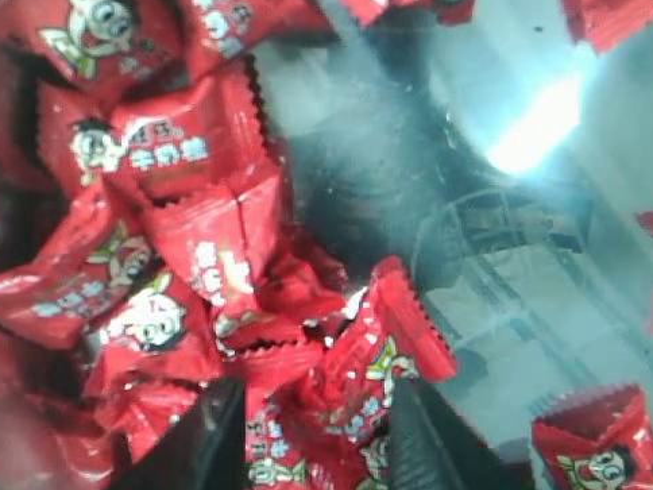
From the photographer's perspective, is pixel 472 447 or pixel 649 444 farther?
pixel 649 444

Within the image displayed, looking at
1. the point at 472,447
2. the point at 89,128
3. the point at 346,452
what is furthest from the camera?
the point at 346,452

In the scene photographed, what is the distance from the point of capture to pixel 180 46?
0.12 meters

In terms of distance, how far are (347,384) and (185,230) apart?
45mm

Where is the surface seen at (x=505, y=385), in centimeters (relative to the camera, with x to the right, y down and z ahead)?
(4.2, 3.3, 15.9)

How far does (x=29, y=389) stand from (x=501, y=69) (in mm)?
124

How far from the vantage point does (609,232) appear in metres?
0.14

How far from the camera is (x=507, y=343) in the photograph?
6.10 inches

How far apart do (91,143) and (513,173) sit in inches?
3.38

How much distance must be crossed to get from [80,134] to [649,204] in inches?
4.58

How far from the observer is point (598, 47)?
0.406ft

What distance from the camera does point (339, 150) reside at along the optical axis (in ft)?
0.47

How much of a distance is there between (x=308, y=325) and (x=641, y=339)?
0.248 ft

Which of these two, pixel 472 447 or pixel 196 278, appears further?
pixel 196 278

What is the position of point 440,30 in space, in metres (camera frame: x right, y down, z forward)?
(0.022, -0.042, 0.132)

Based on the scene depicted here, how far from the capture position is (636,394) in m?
0.15

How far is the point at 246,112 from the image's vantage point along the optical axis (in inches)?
5.17

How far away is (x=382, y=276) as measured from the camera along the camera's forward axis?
0.467 feet

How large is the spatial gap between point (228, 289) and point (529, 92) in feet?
0.24

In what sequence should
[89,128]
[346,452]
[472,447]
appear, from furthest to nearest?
[346,452] > [89,128] > [472,447]

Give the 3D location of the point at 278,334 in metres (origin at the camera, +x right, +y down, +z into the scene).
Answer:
(-0.010, 0.019, 0.145)

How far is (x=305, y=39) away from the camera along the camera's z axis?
13.4 centimetres
